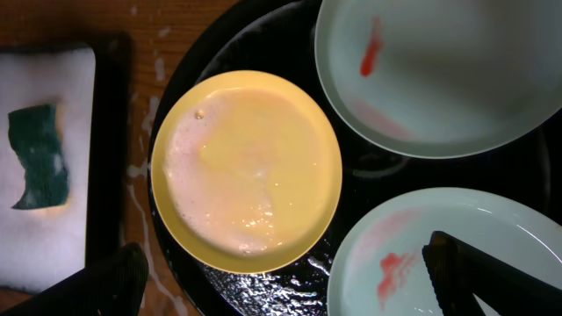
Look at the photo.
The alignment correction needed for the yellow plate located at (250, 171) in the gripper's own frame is 28 mm to the left and 55 mm down.
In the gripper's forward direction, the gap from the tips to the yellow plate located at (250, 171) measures 171 mm.
